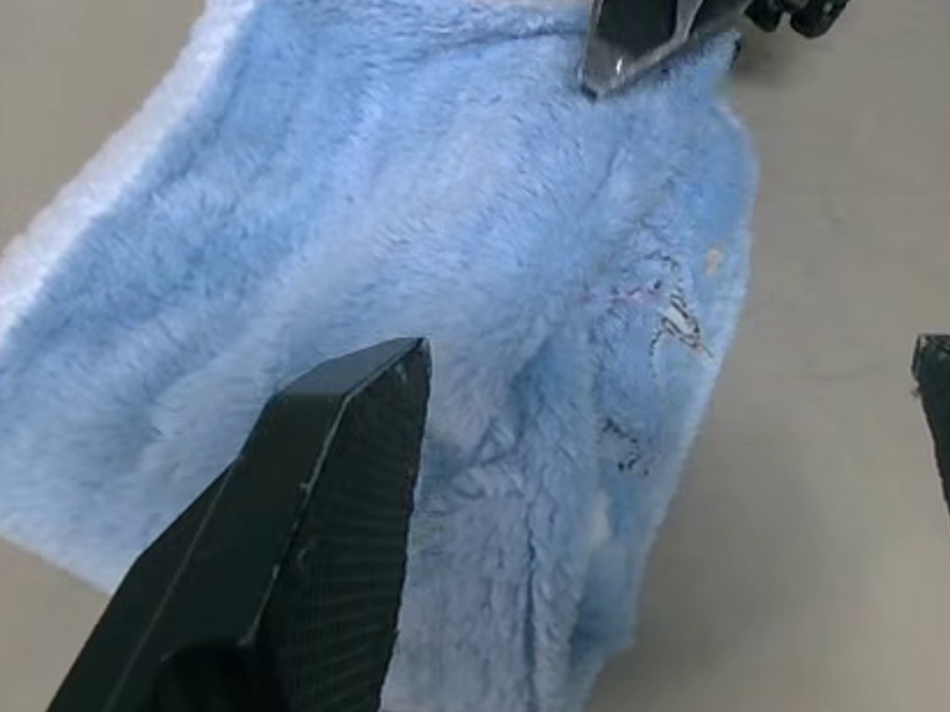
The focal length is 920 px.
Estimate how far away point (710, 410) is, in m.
0.19
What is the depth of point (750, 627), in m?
0.16
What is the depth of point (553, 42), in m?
0.21
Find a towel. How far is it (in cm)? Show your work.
Pixel: (368, 176)
Edge pixels: (85, 169), (694, 425)
Apparent size = √((694 - 85)² + (425 - 169)²) = 661 px
Actual size ≈ 12.7 cm
Depth = focal length · actual size / apparent size = 920 · 12.7 / 661 = 17.7 cm
